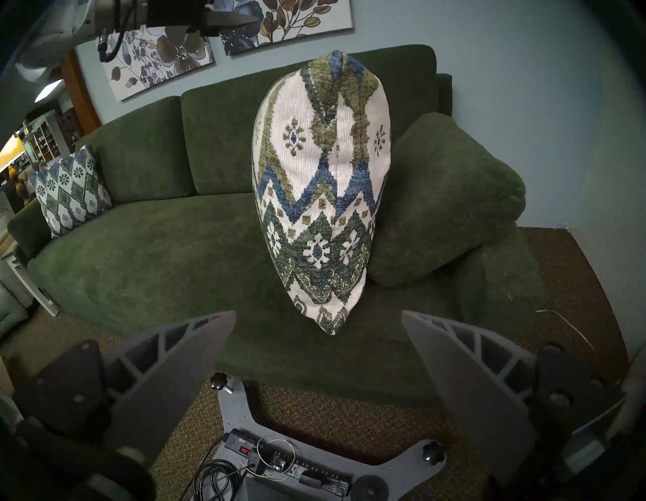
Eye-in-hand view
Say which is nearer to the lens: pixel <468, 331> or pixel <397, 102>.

pixel <468, 331>

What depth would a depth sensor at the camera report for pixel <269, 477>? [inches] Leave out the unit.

21.3

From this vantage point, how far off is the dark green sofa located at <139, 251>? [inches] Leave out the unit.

29.6

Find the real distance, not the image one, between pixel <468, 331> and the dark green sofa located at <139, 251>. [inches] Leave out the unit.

36.7

